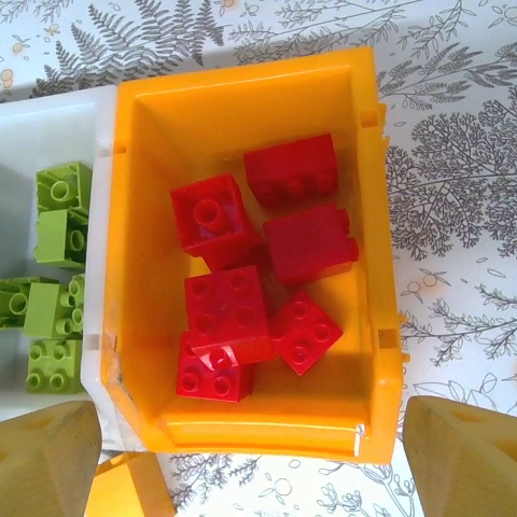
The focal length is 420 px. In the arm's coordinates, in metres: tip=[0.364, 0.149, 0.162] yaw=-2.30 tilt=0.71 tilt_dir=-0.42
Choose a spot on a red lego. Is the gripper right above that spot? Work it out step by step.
Red lego: pixel (302, 331)
Spot straight below the gripper: (314, 381)
Offset right in the image ≈ -0.003 m
Offset up in the image ≈ 0.026 m
Image right, in the arm's axes = (cos(yaw), sin(yaw)) = (cos(-2.30), sin(-2.30)) = (-0.666, -0.746)
Image up, in the arm's axes = (-sin(yaw), cos(yaw)) = (0.746, -0.666)
Move = offset right × image right + offset up × image up = -0.003 × (-0.666, -0.746) + 0.026 × (0.746, -0.666) = (0.021, -0.015) m
Goal = tip + move = (0.364, 0.149) + (0.021, -0.015) = (0.385, 0.134) m
Distance to move = √(0.021² + (-0.015)²) = 0.026 m
Lined up (within 0.02 m)? 0.026 ≥ 0.02, so no
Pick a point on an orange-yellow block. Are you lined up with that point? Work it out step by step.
Orange-yellow block: pixel (129, 487)
Spot straight below the gripper: (314, 381)
Offset right in the image ≈ -0.094 m
Offset up in the image ≈ -0.051 m
Image right, in the arm's axes = (cos(yaw), sin(yaw)) = (cos(-2.30), sin(-2.30)) = (-0.666, -0.746)
Image up, in the arm's axes = (-sin(yaw), cos(yaw)) = (0.746, -0.666)
Move = offset right × image right + offset up × image up = -0.094 × (-0.666, -0.746) + (-0.051) × (0.746, -0.666) = (0.025, 0.104) m
Goal = tip + move = (0.364, 0.149) + (0.025, 0.104) = (0.389, 0.253) m
Distance to move = √(0.025² + 0.104²) = 0.107 m
Lined up (within 0.02 m)? 0.107 ≥ 0.02, so no
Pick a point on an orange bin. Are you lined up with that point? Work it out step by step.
Orange bin: pixel (186, 128)
Spot straight below the gripper: (314, 381)
Offset right in the image ≈ -0.054 m
Offset up in the image ≈ 0.129 m
Image right, in the arm's axes = (cos(yaw), sin(yaw)) = (cos(-2.30), sin(-2.30)) = (-0.666, -0.746)
Image up, in the arm's axes = (-sin(yaw), cos(yaw)) = (0.746, -0.666)
Move = offset right × image right + offset up × image up = -0.054 × (-0.666, -0.746) + 0.129 × (0.746, -0.666) = (0.132, -0.046) m
Goal = tip + move = (0.364, 0.149) + (0.132, -0.046) = (0.496, 0.103) m
Distance to move = √(0.132² + (-0.046)²) = 0.140 m
Lined up (within 0.02 m)? 0.140 ≥ 0.02, so no
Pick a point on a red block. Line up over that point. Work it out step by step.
Red block: pixel (294, 171)
Spot straight below the gripper: (314, 381)
Offset right in the image ≈ -0.002 m
Offset up in the image ≈ 0.107 m
Image right, in the arm's axes = (cos(yaw), sin(yaw)) = (cos(-2.30), sin(-2.30)) = (-0.666, -0.746)
Image up, in the arm's axes = (-sin(yaw), cos(yaw)) = (0.746, -0.666)
Move = offset right × image right + offset up × image up = -0.002 × (-0.666, -0.746) + 0.107 × (0.746, -0.666) = (0.081, -0.070) m
Goal = tip + move = (0.364, 0.149) + (0.081, -0.070) = (0.445, 0.079) m
Distance to move = √(0.081² + (-0.070)²) = 0.107 m
Already lined up (within 0.02 m)? 0.107 ≥ 0.02, so no
